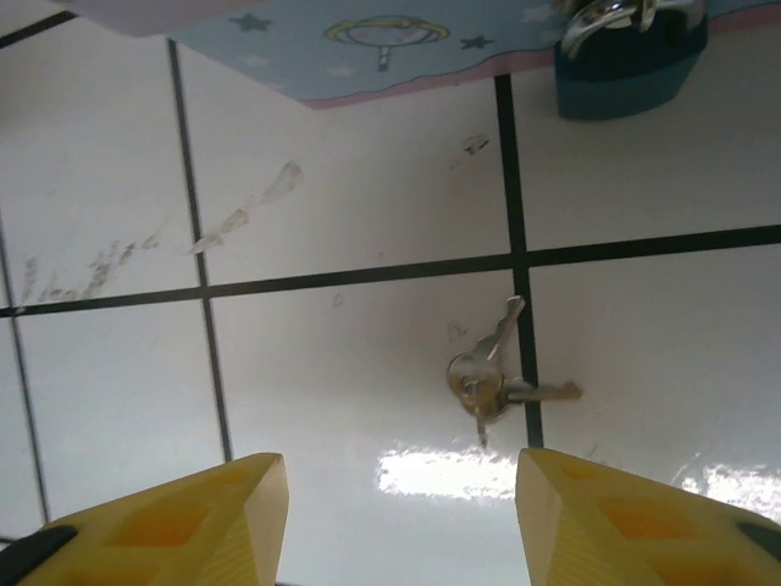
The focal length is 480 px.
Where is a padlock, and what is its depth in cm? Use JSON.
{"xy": [622, 72], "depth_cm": 8.5}
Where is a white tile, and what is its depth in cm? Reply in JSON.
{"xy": [690, 165], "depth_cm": 10.4}
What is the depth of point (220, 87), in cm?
14.6
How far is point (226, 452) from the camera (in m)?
0.160
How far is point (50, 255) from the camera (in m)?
0.181
